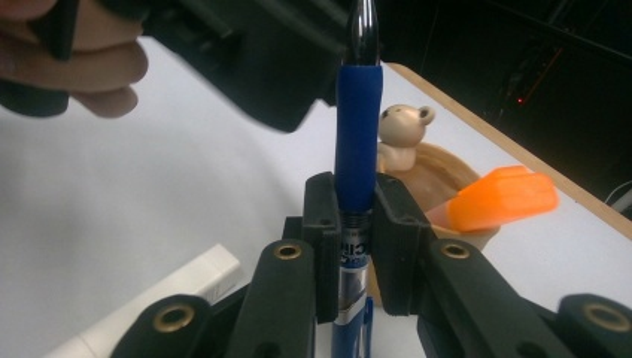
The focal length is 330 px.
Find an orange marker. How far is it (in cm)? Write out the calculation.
Position in the image: (512, 194)
Opposite edges: (483, 177), (498, 226)
Span in the image = √((498 - 483)² + (226 - 177)²) = 51 px
Physical span ≈ 2.0 cm
Distance from the camera = focal length × physical span / span in the image = 330 × 2.0 / 51 = 12.9 cm
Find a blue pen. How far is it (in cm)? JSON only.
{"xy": [358, 88], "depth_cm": 8.3}
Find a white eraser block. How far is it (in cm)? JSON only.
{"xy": [204, 279], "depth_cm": 16.1}
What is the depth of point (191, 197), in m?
0.226
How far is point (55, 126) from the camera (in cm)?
24.6
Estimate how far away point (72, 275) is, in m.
0.166
